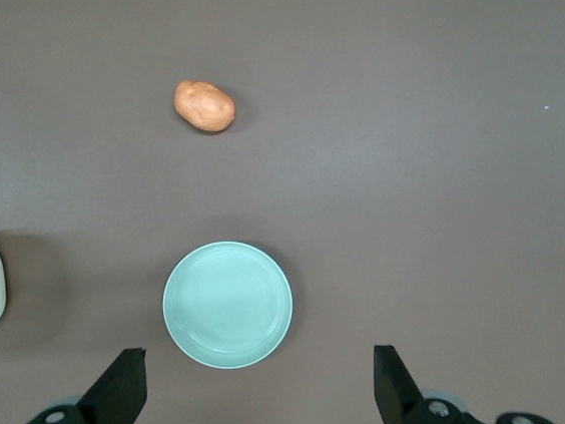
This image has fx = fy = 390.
Q1. How long would a straight line from the orange-brown potato located at x=205, y=105 to the mint-green plate located at x=227, y=304 be? Measure in centimetres. Number only.
A1. 30.5

Q2. From the surface at x=556, y=195, how far is the surface at x=269, y=59? Measure in centimetres. Number only.
A2. 51.5

Q3. Quick one: depth of the mint-green plate located at x=227, y=304? Measure in centimetres. Number only.
A3. 61.3

Q4. Let me know the depth of the orange-brown potato located at x=205, y=105. Measure in centimetres. Number only.
A4. 55.4

Q5. Judging from the image, how far is the surface at x=299, y=266 from the surface at x=227, y=181? Measure in centimetres. Number only.
A5. 17.5

